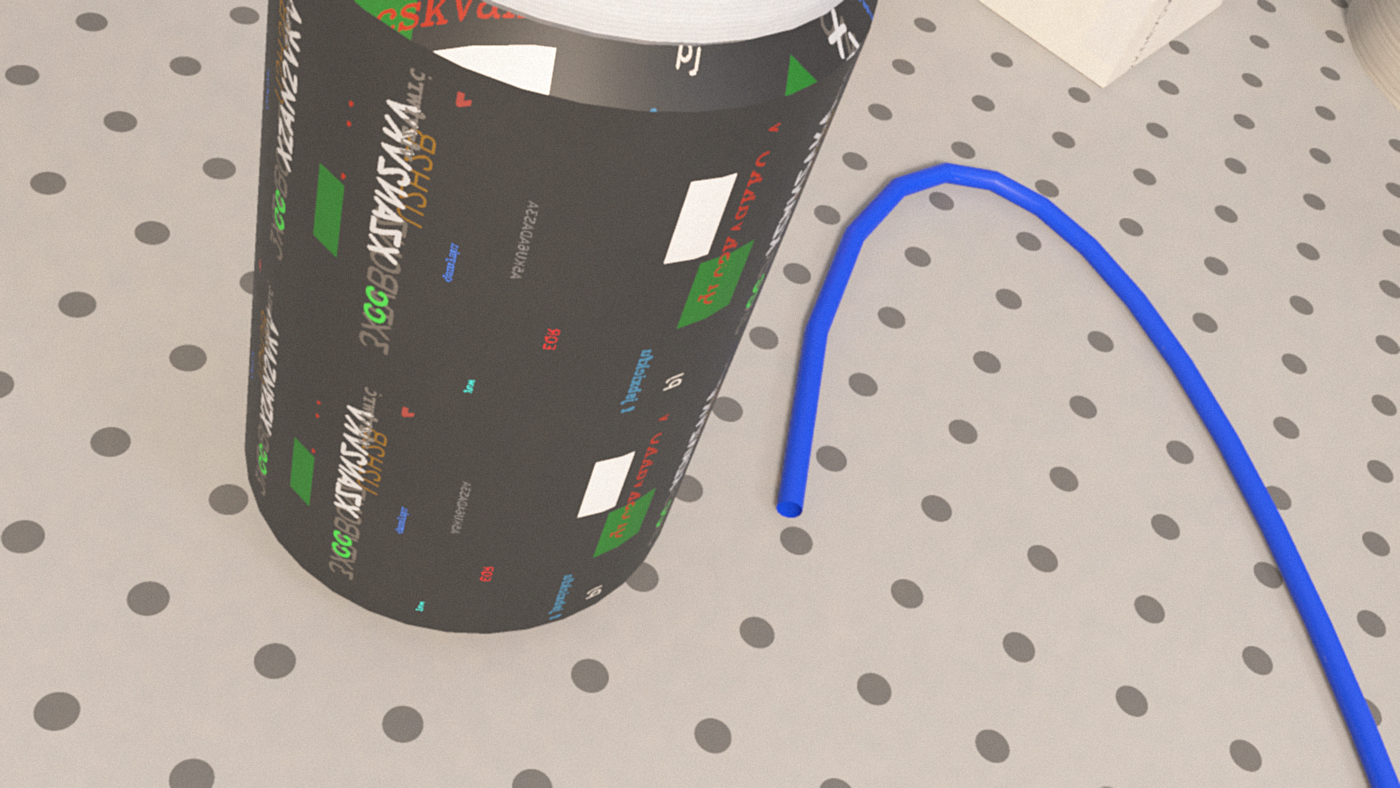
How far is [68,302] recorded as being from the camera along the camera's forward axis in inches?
10.57

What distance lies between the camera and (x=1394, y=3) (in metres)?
0.436

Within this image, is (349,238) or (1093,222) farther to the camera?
(1093,222)

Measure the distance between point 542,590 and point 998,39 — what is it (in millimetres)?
237

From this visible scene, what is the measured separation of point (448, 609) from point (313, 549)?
2.3 centimetres

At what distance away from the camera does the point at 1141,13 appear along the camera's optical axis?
38.4 centimetres

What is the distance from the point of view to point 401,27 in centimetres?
15.9

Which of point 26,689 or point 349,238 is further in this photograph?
point 26,689

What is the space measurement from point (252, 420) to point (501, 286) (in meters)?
0.074

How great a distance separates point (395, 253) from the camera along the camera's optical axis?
0.181 m

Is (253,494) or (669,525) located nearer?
(253,494)

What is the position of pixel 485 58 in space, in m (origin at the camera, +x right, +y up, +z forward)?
(-0.023, 0.035, 0.158)

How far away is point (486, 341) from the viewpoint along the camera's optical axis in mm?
187

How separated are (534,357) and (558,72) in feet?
0.142

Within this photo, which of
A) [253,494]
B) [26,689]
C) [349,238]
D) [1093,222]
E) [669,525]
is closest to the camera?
[349,238]

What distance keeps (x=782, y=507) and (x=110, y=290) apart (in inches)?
5.09

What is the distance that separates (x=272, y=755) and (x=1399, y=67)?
0.370m

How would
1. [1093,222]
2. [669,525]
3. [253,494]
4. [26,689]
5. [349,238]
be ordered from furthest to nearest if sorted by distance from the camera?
1. [1093,222]
2. [669,525]
3. [253,494]
4. [26,689]
5. [349,238]

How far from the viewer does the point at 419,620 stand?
236 millimetres

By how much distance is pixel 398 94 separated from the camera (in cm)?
16.4

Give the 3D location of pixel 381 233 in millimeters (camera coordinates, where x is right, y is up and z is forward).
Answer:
(-38, 19, 180)

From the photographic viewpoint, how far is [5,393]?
0.830 ft

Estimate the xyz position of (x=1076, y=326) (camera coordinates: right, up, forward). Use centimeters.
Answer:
(8.5, 1.5, 33.6)
